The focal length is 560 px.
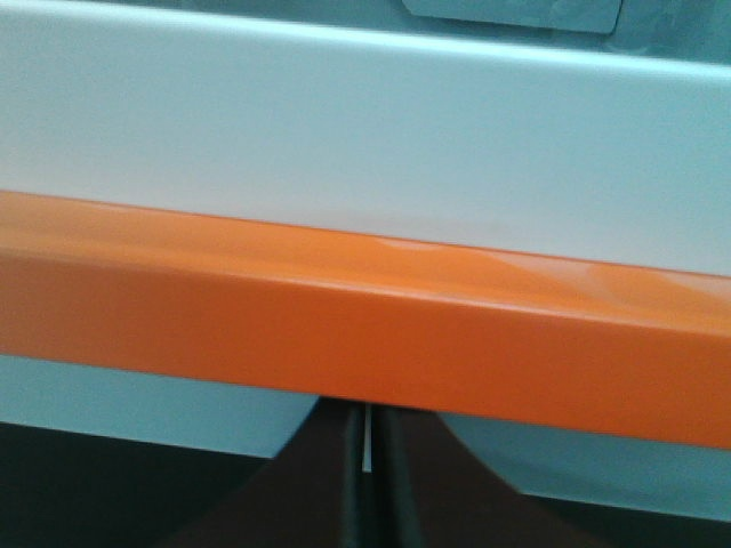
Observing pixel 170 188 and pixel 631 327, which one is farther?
pixel 170 188

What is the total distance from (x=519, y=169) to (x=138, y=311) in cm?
6.9

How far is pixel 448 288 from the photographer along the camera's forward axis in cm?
9.4

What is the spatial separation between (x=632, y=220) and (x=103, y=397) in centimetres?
14.8

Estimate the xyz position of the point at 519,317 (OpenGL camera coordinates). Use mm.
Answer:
(24, -10, -89)

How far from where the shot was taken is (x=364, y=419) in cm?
10.0

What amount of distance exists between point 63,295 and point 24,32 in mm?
48

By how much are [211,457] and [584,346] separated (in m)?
0.126

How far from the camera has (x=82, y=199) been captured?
11.7 cm

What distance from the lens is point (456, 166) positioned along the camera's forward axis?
10.2cm

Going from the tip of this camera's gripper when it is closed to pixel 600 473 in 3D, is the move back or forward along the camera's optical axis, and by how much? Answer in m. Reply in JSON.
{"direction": "forward", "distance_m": 0.039}

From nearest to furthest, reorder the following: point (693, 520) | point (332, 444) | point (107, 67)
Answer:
point (332, 444) → point (107, 67) → point (693, 520)

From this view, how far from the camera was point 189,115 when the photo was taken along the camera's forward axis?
0.346 ft

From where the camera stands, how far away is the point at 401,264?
0.102 m

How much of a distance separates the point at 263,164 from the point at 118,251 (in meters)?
0.030

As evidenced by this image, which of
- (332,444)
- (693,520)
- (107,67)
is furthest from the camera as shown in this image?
(693,520)

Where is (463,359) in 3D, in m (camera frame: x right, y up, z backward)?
(0.015, -0.016, -0.089)

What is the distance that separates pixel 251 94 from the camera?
10.2cm

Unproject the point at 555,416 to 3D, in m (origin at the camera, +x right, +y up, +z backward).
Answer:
(0.031, -0.026, -0.092)

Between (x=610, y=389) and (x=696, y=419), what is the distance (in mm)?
15

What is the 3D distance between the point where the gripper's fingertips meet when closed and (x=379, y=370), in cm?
0.6

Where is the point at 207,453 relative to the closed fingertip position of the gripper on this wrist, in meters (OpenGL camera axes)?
(-0.048, -0.030, -0.053)

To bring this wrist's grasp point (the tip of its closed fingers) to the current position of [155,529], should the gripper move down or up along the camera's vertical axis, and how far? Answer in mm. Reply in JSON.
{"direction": "down", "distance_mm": 53}

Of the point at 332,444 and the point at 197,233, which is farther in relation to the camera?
the point at 197,233

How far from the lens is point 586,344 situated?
0.286ft

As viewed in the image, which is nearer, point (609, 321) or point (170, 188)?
point (609, 321)

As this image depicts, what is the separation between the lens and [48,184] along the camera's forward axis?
0.116m
